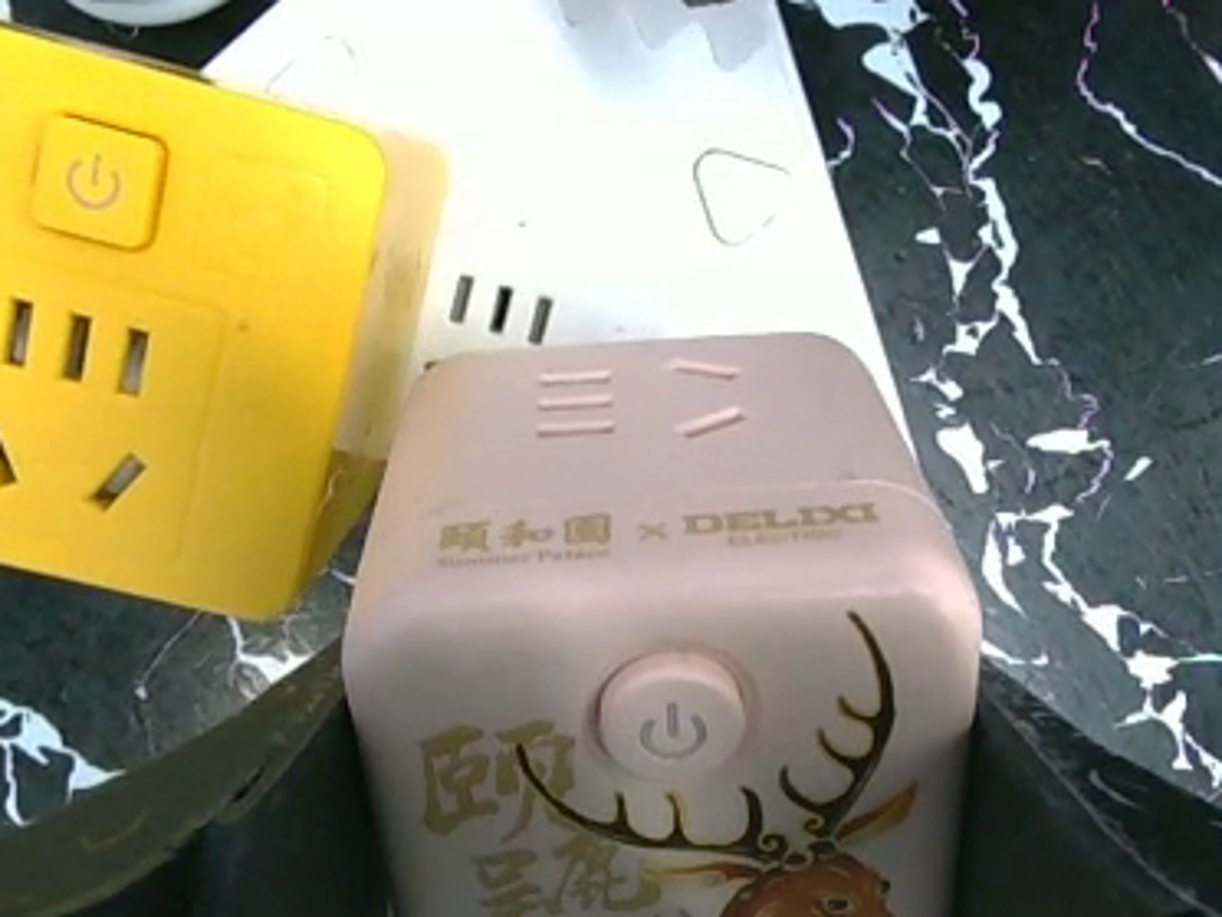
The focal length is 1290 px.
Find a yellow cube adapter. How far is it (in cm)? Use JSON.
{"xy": [96, 277], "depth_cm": 13.9}
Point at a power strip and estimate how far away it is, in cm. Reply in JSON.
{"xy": [638, 188], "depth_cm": 20.3}
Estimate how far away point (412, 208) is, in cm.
16.5
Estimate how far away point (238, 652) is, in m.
0.23
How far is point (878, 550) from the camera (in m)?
0.11
